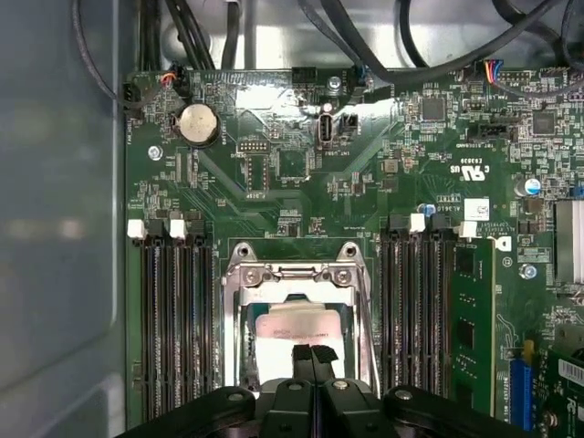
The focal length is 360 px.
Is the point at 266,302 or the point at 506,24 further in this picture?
the point at 506,24

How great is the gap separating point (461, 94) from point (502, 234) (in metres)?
0.08

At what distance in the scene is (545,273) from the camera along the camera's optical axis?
0.19m

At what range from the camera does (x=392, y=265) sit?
7.35 inches

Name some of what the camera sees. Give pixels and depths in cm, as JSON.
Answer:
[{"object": "green board", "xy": [301, 192], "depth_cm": 19.0}, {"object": "green module", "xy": [473, 319], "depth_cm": 16.6}, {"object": "brownish-silver cpu cover", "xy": [297, 272], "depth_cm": 18.4}]

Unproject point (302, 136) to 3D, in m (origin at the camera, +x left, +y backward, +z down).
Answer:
(-0.007, -0.190, -0.045)

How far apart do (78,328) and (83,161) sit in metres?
0.07

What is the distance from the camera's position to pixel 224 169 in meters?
0.19

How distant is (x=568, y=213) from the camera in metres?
0.18

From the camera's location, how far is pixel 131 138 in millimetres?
191

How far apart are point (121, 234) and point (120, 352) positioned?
0.202 feet

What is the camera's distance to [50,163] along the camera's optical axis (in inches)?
5.38

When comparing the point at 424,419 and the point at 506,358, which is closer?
the point at 424,419

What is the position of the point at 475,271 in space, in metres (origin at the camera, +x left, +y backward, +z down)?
(-0.085, -0.163, 0.022)

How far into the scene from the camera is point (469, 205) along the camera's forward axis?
18.9 cm

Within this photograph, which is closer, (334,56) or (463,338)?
(463,338)

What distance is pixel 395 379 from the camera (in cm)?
18.6
